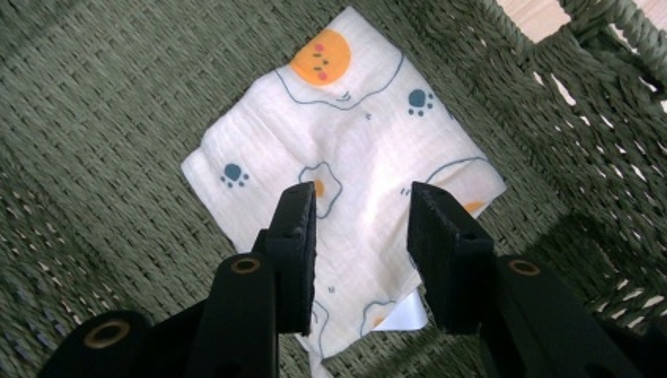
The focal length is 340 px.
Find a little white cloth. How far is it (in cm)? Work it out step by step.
Position in the image: (342, 122)
Edges: (257, 80), (419, 283)
Apparent size = √((419 − 257)² + (283 − 80)²) = 260 px
True size ≈ 14.5 cm
Distance = focal length × true size ÷ apparent size = 340 × 14.5 ÷ 260 = 19.0 cm
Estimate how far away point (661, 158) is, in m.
0.12
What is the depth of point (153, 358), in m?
0.06
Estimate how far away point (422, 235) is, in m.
0.10
